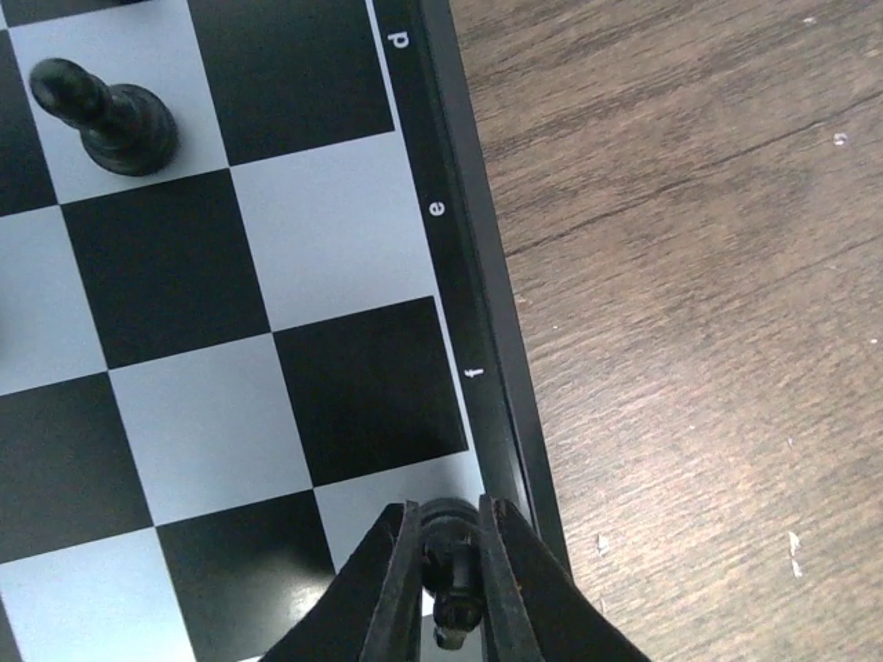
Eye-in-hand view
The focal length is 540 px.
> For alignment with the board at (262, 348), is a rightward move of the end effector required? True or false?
False.
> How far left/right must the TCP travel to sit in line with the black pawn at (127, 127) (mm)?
53 millimetres left.
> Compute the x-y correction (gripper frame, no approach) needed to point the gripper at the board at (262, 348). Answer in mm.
36 millimetres left / 26 millimetres up.
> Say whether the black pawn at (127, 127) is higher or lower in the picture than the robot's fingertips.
Higher.
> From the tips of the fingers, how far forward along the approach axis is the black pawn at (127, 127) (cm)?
2.2 centimetres.
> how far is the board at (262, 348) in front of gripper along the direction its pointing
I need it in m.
0.021 metres.
